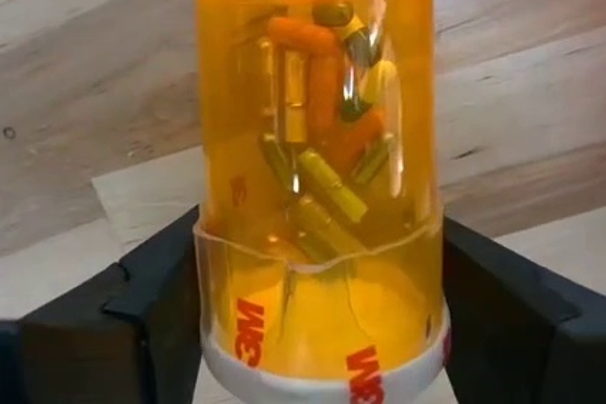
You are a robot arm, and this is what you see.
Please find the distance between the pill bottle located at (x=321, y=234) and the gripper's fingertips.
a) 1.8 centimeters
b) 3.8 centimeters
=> b
